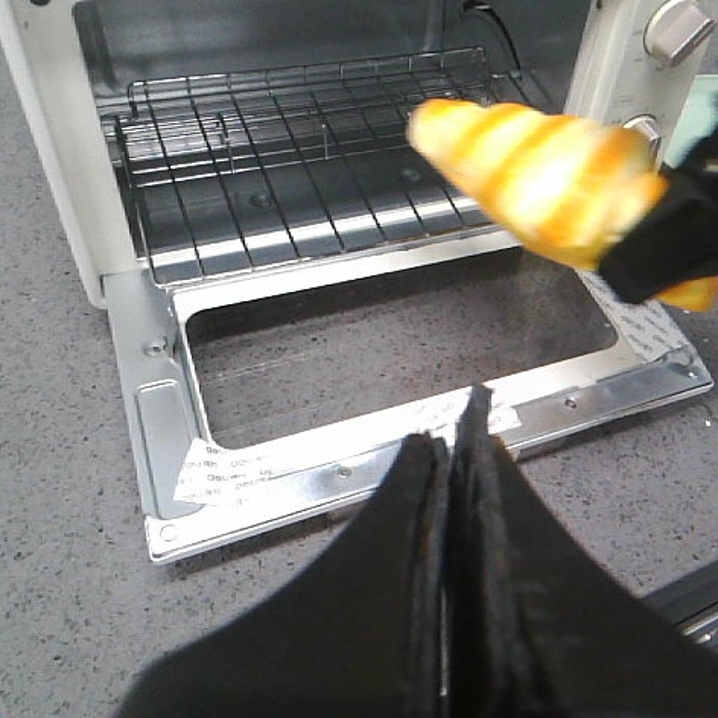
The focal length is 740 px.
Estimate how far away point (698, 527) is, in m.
0.38
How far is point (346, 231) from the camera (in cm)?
43.5
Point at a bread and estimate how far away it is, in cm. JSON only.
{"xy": [569, 181], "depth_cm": 30.2}
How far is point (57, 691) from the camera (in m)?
0.29
